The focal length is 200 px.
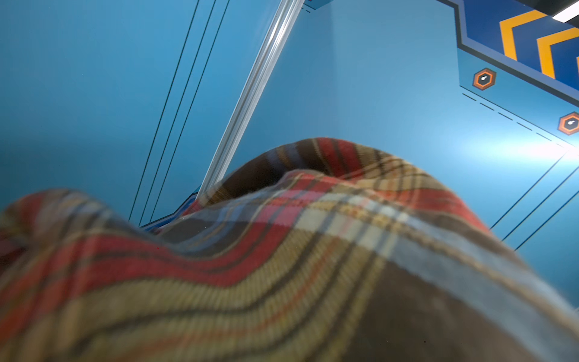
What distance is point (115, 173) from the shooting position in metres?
0.43

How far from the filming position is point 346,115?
591 millimetres

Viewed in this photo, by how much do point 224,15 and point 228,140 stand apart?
0.34 m

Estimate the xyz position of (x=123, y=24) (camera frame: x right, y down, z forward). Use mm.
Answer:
(-240, -214, 302)

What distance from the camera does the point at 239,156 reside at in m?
0.73

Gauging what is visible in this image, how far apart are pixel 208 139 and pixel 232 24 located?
11.91 inches

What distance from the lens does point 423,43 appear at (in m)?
0.51

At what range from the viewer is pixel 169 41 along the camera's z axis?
0.37m

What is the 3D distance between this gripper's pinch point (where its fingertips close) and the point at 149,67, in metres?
0.44

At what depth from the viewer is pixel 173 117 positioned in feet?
1.57

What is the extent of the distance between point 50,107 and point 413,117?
2.362 feet

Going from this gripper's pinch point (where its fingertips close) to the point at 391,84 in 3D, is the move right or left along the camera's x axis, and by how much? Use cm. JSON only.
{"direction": "right", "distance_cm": 29.2}

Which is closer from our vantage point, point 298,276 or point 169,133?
point 298,276

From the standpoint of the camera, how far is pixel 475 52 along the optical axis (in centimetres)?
48.1

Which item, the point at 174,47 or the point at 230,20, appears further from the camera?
the point at 230,20

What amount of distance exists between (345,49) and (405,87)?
0.625 ft

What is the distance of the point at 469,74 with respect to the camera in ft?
1.60

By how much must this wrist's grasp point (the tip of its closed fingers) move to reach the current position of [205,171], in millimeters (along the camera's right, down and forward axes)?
(-279, -73, 633)

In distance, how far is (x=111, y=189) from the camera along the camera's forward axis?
1.453ft

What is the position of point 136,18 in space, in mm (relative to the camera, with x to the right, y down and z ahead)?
(-227, -230, 312)

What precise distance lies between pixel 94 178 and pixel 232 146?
0.39 metres

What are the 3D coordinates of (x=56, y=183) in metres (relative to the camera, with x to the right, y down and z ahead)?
(-0.385, 0.009, 0.342)

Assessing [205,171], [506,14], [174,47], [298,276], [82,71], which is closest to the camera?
[298,276]

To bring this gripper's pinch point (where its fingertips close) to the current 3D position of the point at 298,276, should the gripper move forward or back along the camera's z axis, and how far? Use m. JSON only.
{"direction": "back", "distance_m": 0.033}

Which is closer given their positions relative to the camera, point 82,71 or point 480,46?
point 82,71

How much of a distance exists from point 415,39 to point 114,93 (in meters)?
0.67

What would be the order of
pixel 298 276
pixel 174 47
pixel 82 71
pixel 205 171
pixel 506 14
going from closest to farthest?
pixel 298 276
pixel 82 71
pixel 174 47
pixel 506 14
pixel 205 171
